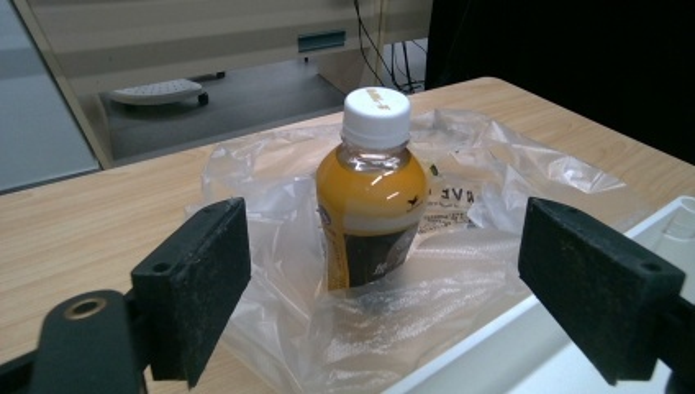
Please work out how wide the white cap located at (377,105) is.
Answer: ~0.027 m
